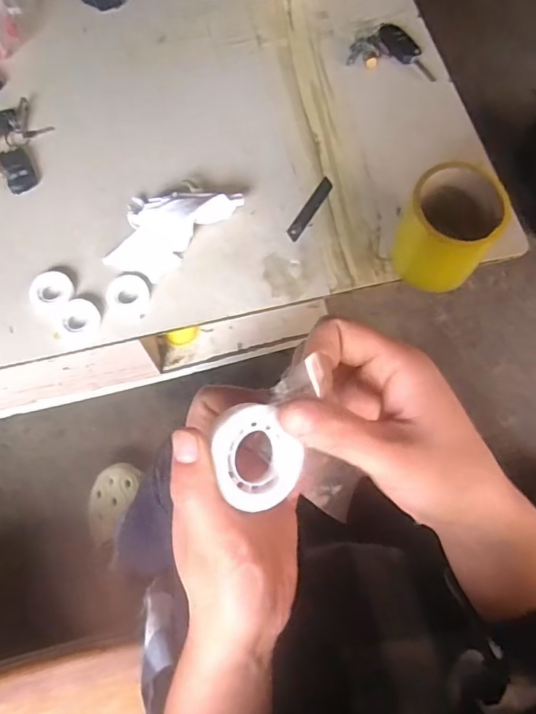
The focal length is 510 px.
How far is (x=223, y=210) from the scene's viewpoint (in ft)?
1.951

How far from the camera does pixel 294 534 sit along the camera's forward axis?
281 millimetres

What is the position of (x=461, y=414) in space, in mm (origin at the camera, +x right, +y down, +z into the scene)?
(93, 28, 244)

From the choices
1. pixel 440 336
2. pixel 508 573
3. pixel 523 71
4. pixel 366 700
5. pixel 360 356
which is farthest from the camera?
pixel 523 71

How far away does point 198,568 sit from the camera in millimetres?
230

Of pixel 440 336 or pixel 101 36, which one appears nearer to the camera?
pixel 101 36

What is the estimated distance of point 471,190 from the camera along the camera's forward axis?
1.716 feet

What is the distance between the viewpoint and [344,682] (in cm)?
42.8

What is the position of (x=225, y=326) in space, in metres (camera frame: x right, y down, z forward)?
(-0.078, -0.055, 0.922)

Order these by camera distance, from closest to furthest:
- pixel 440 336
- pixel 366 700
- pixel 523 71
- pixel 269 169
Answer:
pixel 366 700
pixel 269 169
pixel 440 336
pixel 523 71

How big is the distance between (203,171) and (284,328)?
13.93 inches

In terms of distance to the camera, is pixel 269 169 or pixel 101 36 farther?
pixel 101 36

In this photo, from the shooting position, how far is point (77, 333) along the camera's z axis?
57.8 centimetres

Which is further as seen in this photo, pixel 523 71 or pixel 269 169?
pixel 523 71

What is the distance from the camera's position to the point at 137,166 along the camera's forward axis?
2.125ft

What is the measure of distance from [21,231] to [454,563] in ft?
1.948

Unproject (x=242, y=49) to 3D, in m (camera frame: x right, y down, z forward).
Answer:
(-0.036, -0.425, 0.700)

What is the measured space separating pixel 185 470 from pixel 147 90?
2.089 feet

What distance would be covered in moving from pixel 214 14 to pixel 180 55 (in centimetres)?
8.5

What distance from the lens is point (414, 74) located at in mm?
664

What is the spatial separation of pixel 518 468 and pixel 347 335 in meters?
0.792

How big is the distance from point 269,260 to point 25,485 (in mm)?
680

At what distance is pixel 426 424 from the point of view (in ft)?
0.753
